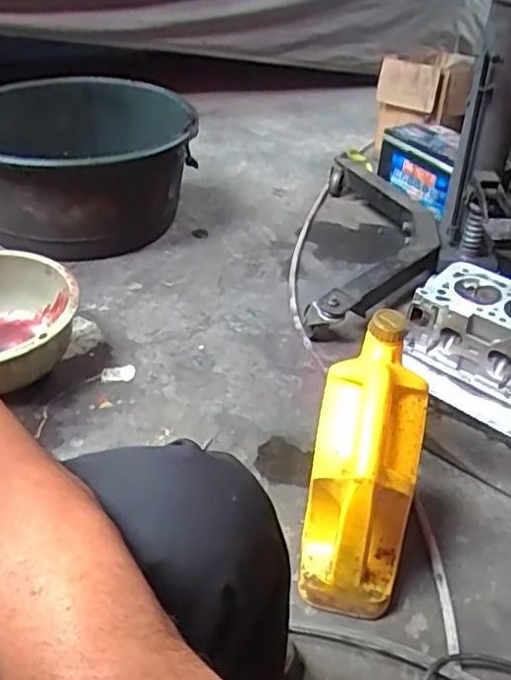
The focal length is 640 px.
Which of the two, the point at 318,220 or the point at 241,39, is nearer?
the point at 318,220

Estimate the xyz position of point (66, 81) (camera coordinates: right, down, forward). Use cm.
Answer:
(-48.6, -66.4, 165.3)

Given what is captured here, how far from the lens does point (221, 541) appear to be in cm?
33.5

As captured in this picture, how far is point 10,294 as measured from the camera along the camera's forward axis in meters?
1.187

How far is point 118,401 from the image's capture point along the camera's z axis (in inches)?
42.83

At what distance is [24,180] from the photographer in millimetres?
1244

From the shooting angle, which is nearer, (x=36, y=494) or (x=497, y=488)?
(x=36, y=494)

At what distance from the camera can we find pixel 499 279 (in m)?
0.989

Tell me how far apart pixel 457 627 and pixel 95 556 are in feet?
2.238

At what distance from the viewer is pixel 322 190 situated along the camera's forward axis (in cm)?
175.2

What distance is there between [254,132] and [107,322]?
3.321 ft

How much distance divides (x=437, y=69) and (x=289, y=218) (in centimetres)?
56.0

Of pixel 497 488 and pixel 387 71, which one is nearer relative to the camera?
pixel 497 488

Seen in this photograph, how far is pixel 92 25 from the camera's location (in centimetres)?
215.3

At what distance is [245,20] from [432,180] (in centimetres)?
117.9

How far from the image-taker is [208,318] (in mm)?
1284

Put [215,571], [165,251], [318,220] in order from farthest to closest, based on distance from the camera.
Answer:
1. [318,220]
2. [165,251]
3. [215,571]

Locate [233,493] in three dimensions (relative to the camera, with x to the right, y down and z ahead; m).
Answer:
(-0.012, 0.084, 0.354)

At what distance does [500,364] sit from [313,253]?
67.4 cm

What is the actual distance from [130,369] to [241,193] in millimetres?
790

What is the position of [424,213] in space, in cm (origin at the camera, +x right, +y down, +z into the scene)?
(38.7, -29.2, 147.7)

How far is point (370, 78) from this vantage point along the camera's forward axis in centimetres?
224.8

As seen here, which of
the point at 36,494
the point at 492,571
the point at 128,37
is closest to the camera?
the point at 36,494
